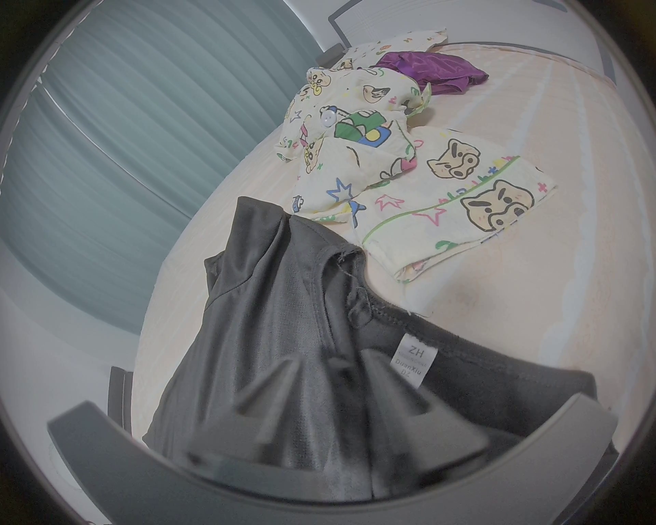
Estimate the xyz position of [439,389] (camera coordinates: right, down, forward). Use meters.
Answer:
(0.054, 0.061, 0.065)

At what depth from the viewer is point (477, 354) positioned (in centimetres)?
6.4

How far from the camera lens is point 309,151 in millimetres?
167

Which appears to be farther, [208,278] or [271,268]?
[208,278]

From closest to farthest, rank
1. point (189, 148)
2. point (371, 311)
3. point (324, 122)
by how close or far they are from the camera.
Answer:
1. point (371, 311)
2. point (324, 122)
3. point (189, 148)

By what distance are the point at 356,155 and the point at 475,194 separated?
0.10m

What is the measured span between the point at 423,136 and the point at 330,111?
0.325 ft

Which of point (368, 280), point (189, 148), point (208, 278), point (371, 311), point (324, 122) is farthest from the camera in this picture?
point (189, 148)

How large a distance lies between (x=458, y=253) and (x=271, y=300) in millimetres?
148

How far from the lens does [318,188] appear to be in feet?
0.48

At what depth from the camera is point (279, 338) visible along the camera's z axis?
0.12 m

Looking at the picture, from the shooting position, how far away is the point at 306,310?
0.12 metres

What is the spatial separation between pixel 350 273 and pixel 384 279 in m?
0.02

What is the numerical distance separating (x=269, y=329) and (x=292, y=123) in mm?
282

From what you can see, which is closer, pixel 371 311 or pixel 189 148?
pixel 371 311

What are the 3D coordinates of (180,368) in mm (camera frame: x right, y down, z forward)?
(-212, 151, 184)

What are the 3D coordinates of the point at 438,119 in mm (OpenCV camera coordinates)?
(139, -179, 161)

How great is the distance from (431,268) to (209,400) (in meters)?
0.23

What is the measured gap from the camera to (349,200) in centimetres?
15.1

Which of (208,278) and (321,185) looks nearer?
(321,185)

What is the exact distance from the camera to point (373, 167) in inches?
5.26

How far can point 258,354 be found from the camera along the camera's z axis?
128mm

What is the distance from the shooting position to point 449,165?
0.12m
